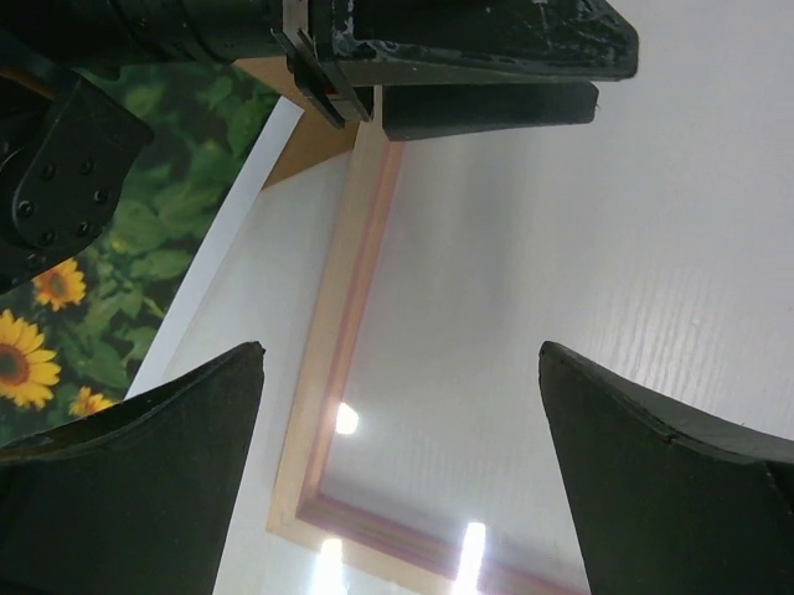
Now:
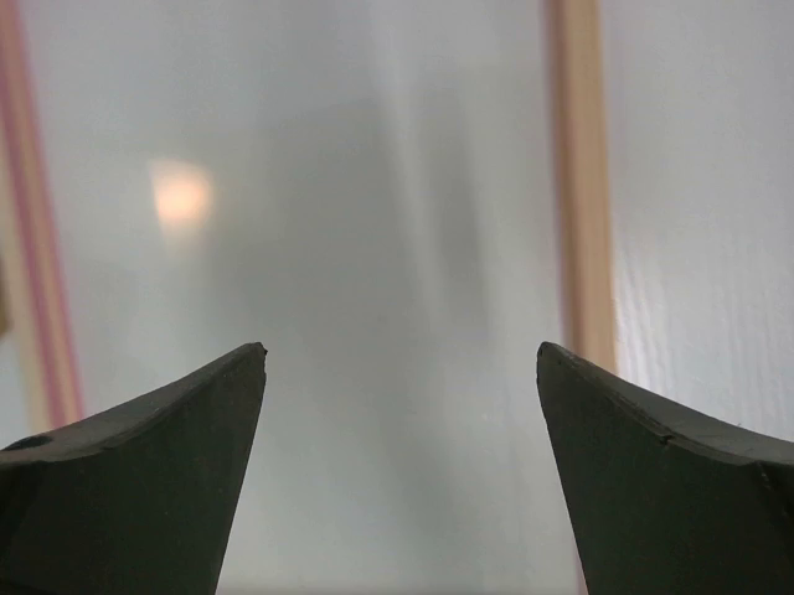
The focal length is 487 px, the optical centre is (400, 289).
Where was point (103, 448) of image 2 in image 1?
on the gripper
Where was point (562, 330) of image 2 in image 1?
out of view
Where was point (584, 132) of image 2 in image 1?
out of view
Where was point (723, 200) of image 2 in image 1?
out of view
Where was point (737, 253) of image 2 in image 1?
out of view
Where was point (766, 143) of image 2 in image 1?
out of view
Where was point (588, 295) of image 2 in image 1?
out of view
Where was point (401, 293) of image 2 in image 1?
out of view
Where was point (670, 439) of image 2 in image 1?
on the gripper
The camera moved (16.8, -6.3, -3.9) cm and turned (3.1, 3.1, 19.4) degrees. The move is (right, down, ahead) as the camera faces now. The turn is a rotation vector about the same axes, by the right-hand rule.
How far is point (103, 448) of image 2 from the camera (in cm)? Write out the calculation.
In image 1: it moves with the camera, so can't triangulate
Depth by eye: about 7.2 cm
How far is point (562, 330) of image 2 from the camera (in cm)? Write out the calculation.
In image 1: out of view, so can't triangulate
Depth by eye: about 26.7 cm
